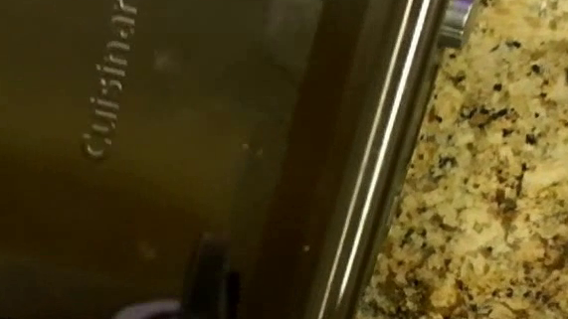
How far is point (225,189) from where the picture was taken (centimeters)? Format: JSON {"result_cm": 35.0}
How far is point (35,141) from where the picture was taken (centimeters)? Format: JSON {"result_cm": 35.6}
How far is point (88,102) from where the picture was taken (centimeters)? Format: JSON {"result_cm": 34.8}
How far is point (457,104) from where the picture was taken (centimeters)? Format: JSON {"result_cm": 46.1}
